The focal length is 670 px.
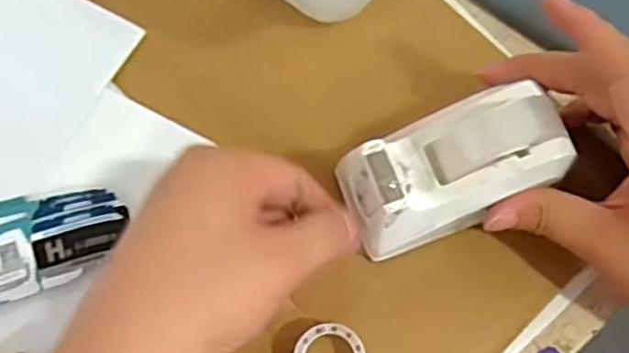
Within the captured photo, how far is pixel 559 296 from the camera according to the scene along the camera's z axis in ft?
1.130

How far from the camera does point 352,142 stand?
1.219ft

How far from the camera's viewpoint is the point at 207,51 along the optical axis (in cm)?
39.0

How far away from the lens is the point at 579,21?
29.0 centimetres

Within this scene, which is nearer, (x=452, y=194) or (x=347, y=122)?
(x=452, y=194)

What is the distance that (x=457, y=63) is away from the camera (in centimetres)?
38.4

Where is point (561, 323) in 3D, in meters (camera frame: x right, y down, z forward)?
(0.129, 0.077, 0.344)

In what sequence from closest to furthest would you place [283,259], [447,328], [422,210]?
[283,259]
[422,210]
[447,328]

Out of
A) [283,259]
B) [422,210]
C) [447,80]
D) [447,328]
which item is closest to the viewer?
[283,259]

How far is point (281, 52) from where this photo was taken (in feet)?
1.276

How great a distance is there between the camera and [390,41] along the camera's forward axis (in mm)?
390

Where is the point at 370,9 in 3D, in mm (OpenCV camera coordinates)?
(33, -98, 394)

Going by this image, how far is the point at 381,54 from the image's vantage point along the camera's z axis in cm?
38.8

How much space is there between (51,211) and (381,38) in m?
0.205

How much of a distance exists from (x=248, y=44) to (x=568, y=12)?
7.08 inches

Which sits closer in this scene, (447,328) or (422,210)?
(422,210)

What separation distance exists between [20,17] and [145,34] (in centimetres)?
7.1

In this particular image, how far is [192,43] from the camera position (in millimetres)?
392

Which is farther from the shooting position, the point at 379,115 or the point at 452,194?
the point at 379,115

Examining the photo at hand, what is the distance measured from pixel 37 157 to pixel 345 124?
16.9 centimetres

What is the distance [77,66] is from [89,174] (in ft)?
0.215

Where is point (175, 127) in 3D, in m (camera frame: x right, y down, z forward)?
(-0.077, -0.027, 0.376)

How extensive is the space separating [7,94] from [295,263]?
21.2 cm
